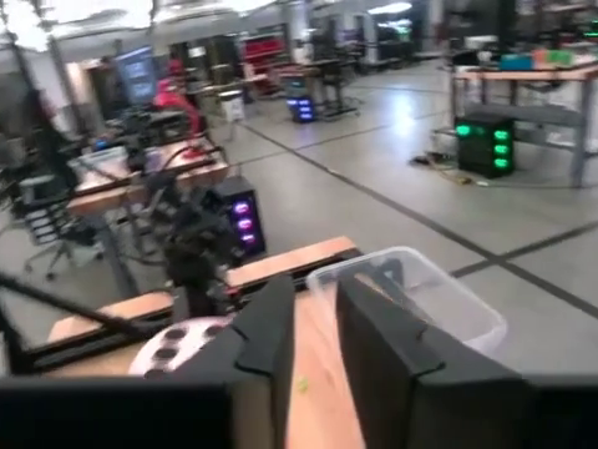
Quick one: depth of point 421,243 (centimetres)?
267.6

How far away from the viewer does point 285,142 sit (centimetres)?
552.0

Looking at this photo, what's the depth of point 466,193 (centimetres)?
329.2

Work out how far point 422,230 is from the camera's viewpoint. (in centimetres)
285.1

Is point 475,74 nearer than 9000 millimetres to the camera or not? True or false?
True.

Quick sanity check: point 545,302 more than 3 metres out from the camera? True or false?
False.

